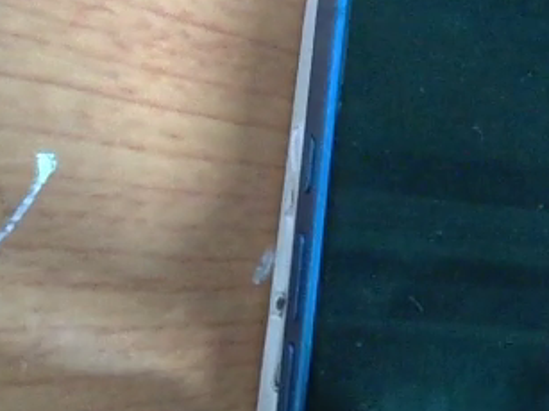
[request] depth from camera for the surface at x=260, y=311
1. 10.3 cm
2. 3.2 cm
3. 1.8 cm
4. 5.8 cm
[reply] 1.
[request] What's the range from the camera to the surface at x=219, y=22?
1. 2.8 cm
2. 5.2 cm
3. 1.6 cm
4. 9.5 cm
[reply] 4.
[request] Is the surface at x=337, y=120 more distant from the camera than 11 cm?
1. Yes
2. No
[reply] 2.
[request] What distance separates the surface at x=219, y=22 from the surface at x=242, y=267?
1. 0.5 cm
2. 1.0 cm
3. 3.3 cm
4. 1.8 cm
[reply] 3.
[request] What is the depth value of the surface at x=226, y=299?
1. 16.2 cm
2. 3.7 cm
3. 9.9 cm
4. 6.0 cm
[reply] 3.
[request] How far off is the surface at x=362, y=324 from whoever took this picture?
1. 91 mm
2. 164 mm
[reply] 1.
